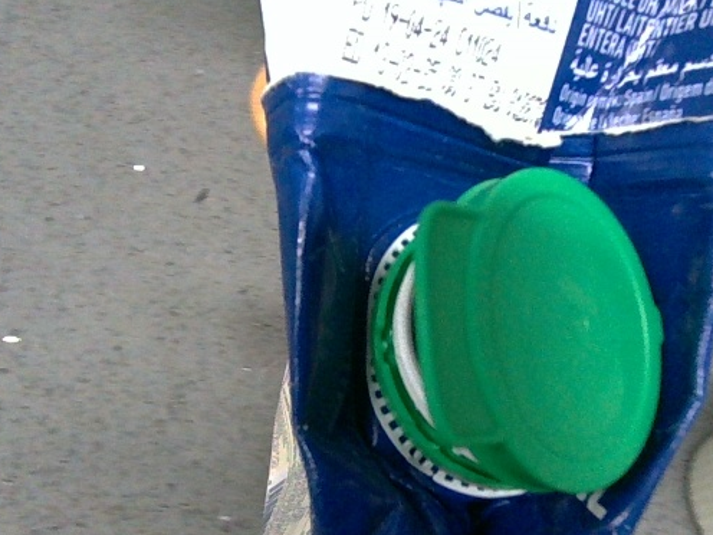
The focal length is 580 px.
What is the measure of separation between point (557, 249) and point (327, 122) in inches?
1.18

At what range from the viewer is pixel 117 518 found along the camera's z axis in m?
0.221

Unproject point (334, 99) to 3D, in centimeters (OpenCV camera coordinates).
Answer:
(-0.3, -2.0, 6.9)

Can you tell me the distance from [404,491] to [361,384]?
0.014 m

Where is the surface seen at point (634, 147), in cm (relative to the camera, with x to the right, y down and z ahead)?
(3.7, -1.6, 7.5)

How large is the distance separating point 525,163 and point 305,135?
0.107ft

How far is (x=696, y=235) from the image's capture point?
6.7cm

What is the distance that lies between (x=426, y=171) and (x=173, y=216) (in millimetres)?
257

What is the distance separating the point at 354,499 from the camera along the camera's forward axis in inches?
2.46

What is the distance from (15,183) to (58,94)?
0.072m

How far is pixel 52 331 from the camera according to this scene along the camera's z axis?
26.3 cm

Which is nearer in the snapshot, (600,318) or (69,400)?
(600,318)

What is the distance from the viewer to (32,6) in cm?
39.7

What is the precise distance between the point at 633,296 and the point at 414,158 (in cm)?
3.2

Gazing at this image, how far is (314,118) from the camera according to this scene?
6.7 centimetres

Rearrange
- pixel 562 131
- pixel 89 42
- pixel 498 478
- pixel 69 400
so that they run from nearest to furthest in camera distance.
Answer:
pixel 498 478
pixel 562 131
pixel 69 400
pixel 89 42

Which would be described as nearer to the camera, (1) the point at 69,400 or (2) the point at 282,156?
(2) the point at 282,156

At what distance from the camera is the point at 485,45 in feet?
0.250

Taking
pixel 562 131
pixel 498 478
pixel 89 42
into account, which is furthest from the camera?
pixel 89 42

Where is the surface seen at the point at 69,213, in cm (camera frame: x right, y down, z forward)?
(-14.6, -2.7, 30.3)

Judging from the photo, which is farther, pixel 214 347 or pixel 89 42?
pixel 89 42

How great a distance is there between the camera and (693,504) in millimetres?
254

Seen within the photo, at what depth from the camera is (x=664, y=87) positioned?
73 mm
